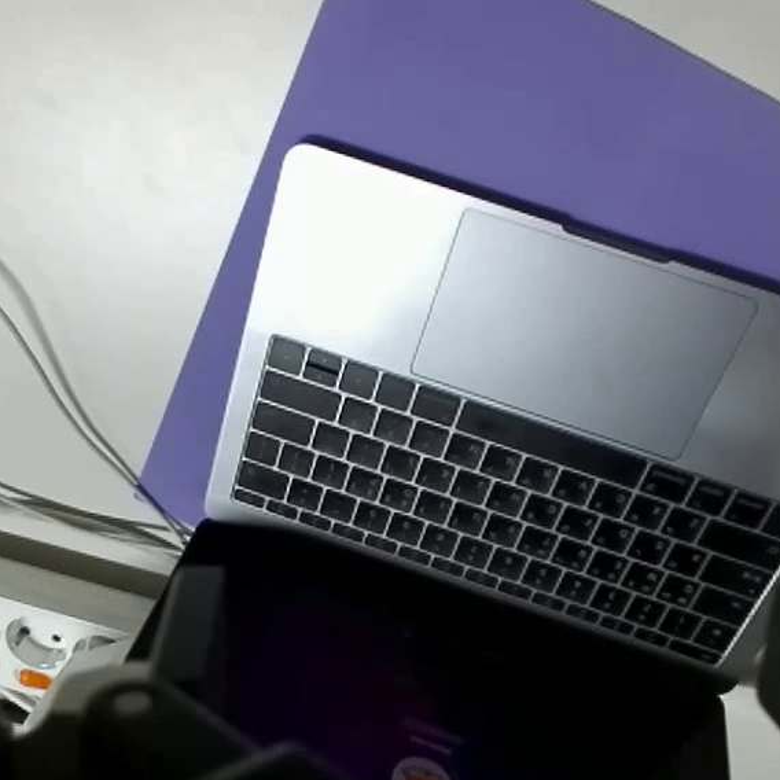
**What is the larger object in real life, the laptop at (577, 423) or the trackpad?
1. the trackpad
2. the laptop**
2. the laptop

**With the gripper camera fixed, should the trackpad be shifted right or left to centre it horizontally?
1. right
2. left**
2. left

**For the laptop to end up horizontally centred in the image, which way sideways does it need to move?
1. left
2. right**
1. left

